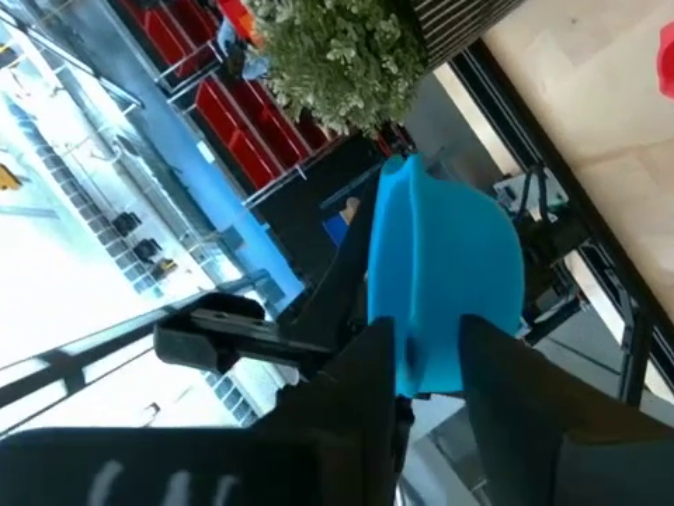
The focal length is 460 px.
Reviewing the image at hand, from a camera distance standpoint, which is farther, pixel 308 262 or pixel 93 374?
pixel 308 262

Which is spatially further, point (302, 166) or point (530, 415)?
point (302, 166)

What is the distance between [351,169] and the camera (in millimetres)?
4496

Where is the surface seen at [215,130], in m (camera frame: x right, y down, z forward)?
(-1.152, -1.179, 4.482)

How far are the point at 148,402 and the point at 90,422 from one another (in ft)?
1.844

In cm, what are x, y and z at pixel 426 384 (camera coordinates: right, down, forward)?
(2.1, 3.1, 10.6)

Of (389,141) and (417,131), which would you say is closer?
(417,131)

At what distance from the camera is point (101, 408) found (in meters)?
3.194

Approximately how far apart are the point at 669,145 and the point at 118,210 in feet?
16.149

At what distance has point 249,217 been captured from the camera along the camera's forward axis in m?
4.740

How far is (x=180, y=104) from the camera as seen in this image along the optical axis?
4.545 meters

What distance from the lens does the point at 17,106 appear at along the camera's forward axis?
428.0 centimetres

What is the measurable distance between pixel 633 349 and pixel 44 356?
212.7 centimetres

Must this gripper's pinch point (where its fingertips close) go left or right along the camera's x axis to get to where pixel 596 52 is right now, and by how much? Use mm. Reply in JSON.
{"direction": "right", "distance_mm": 193}

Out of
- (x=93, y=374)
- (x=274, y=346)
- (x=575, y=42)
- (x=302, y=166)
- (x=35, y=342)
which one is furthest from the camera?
(x=302, y=166)

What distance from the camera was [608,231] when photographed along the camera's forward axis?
0.505 meters

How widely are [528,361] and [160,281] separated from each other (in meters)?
4.821

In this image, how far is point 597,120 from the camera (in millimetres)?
406

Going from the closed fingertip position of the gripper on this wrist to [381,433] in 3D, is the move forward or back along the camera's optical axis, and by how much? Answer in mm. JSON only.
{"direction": "back", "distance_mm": 33}

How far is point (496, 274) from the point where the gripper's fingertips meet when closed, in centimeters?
2.3

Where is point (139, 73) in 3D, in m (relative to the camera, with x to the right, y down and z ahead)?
(-1.892, -1.730, 4.568)

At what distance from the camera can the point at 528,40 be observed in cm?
42.5

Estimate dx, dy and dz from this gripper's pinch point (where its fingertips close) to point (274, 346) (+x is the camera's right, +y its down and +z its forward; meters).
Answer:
(-0.050, 0.024, 0.107)

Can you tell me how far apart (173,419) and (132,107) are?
2.961 metres

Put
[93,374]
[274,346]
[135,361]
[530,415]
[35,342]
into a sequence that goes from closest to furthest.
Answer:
[530,415] < [274,346] < [93,374] < [35,342] < [135,361]

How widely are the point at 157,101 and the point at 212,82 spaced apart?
2.216ft

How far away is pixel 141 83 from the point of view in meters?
4.584
